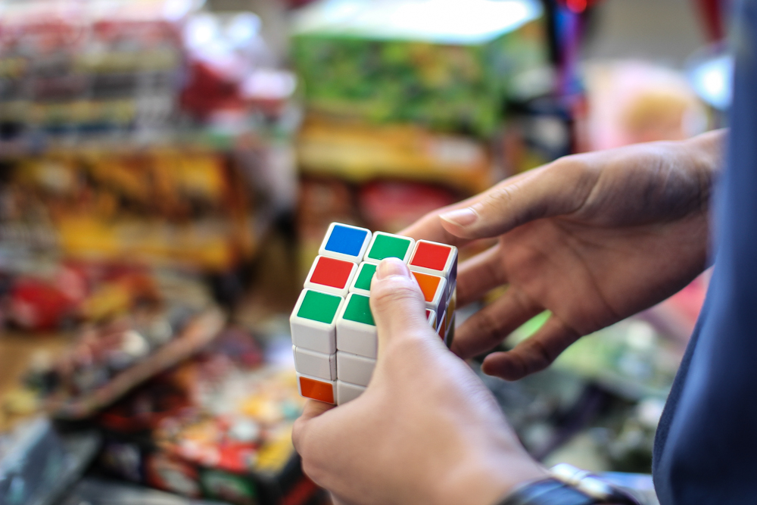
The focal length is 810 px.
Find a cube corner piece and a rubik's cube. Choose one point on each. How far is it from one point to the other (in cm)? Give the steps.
Cube corner piece: at (316, 321), depth ≈ 33.4 cm
Rubik's cube: at (348, 307), depth ≈ 33.6 cm
Gap across the image ≈ 1.4 cm
Depth gap = 33.6 − 33.4 = 0.2 cm
Total distance = √(gap across the image² + depth gap²) = √(1.4² + 0.2²) = 1.4 cm
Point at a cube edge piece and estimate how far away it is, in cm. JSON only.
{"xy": [355, 332], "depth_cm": 33.0}
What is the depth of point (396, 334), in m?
0.317
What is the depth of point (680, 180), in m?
0.402
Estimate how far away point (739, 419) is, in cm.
27.7
